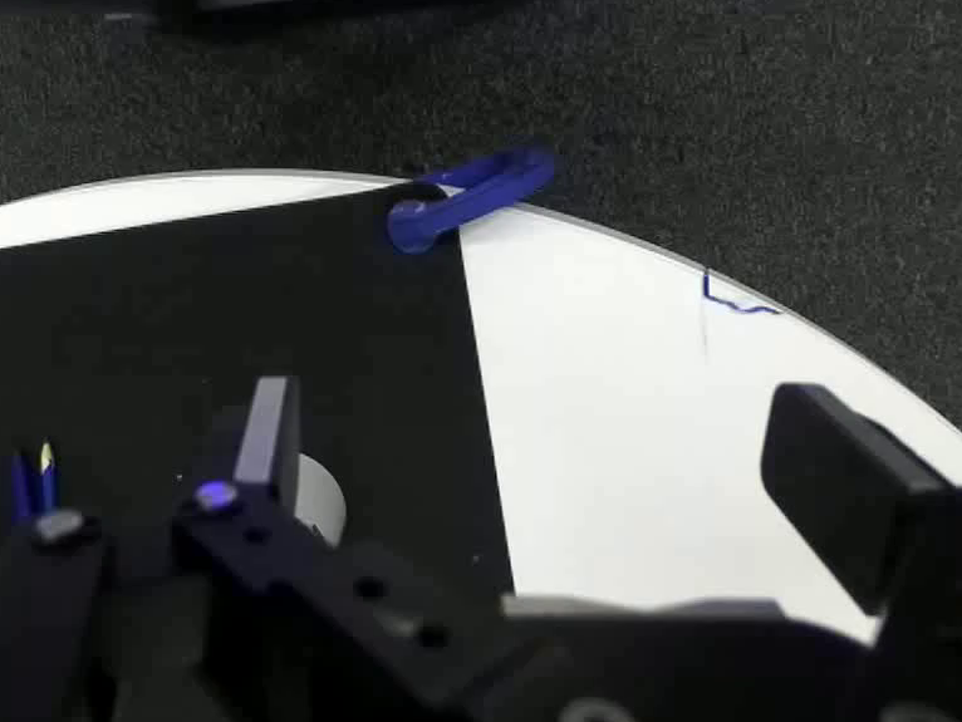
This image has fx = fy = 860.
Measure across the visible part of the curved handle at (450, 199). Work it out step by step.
Physical size ≈ 10.0 cm
Edge pixels: (389, 233), (544, 149)
Apparent size = √((544 − 389)² + (233 − 149)²) = 176 px
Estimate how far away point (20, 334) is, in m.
0.513
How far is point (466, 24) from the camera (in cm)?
110.5
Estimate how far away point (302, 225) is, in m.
0.467
